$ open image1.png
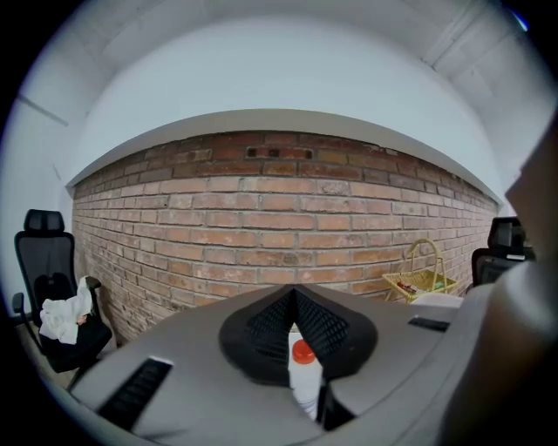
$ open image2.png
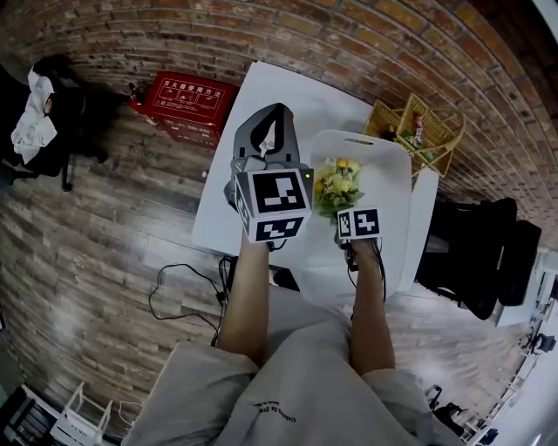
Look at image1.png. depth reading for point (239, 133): 40.8 cm
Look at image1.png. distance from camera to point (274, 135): 41.0 cm
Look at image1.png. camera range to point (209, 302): 37.5 cm
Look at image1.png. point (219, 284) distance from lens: 38.1 cm
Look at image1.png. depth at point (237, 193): 39.9 cm
